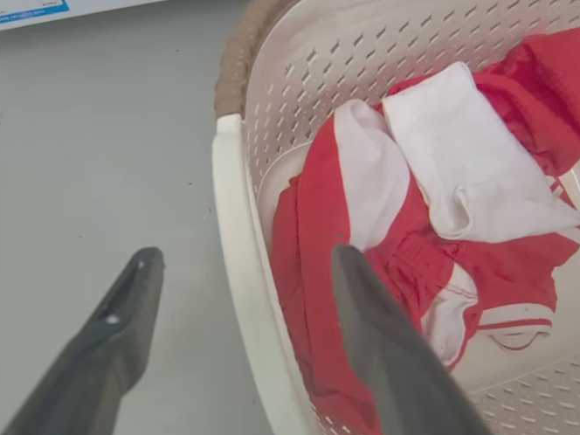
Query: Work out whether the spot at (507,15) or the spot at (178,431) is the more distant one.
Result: the spot at (178,431)
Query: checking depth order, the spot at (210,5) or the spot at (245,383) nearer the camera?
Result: the spot at (245,383)
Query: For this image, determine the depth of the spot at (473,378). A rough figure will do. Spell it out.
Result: twenty-nine centimetres
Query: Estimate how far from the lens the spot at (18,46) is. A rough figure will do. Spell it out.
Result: thirty-two centimetres
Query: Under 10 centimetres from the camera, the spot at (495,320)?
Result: no
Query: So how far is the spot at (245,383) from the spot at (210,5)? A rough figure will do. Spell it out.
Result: twenty-eight centimetres
